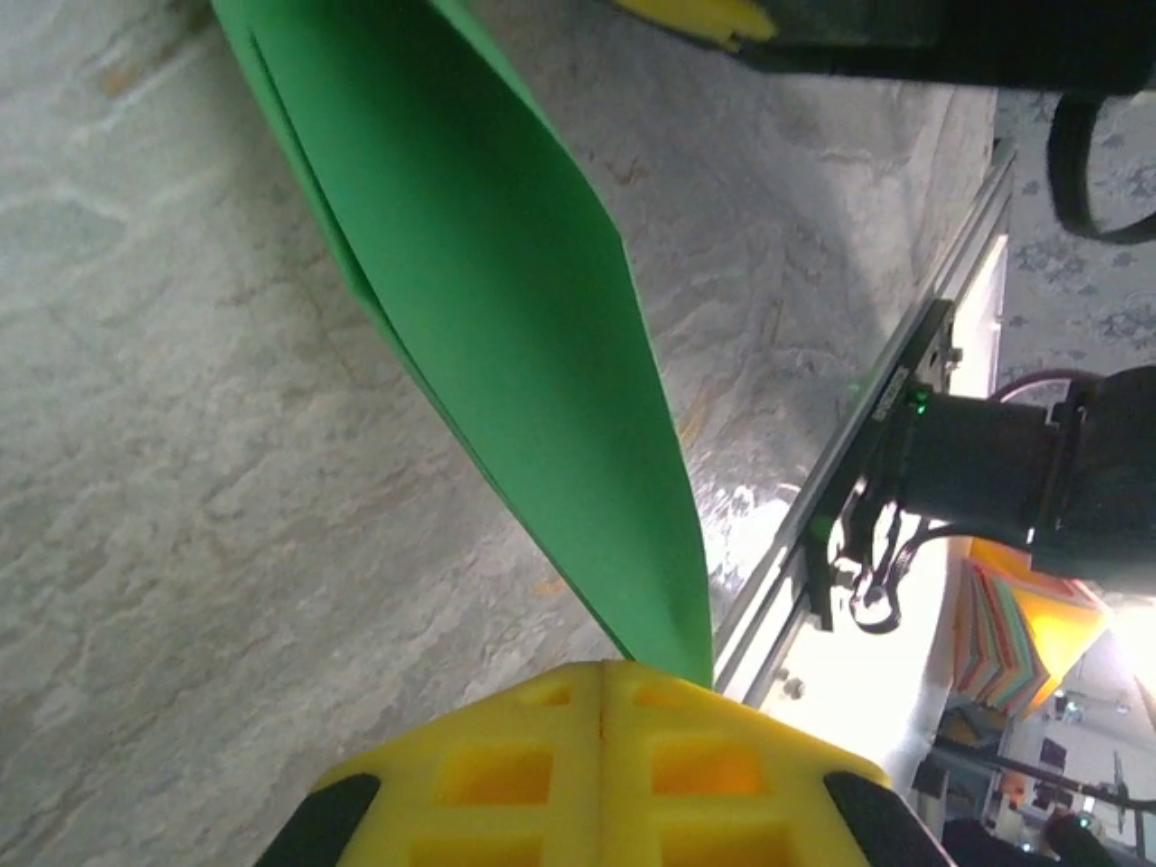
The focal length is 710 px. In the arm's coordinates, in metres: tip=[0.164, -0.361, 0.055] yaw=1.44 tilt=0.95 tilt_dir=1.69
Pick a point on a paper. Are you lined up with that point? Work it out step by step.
Paper: pixel (490, 309)
Going straight down, the gripper lands at: (389, 607)
Gap right in the image ≈ 0.003 m
Gap up in the image ≈ 0.050 m
Image right, in the arm's axes = (cos(yaw), sin(yaw)) = (cos(1.44), sin(1.44)) = (0.130, 0.991)
Image up, in the arm's axes = (-sin(yaw), cos(yaw)) = (-0.991, 0.130)
Move = gap right × image right + gap up × image up = 0.003 × (0.130, 0.991) + 0.050 × (-0.991, 0.130) = (-0.049, 0.009) m
New position = tip + move = (0.164, -0.361) + (-0.049, 0.009) = (0.115, -0.352) m
Distance to move = √((-0.049)² + 0.009²) = 0.050 m
Lined up (within 0.02 m)? 0.050 ≥ 0.02, so no
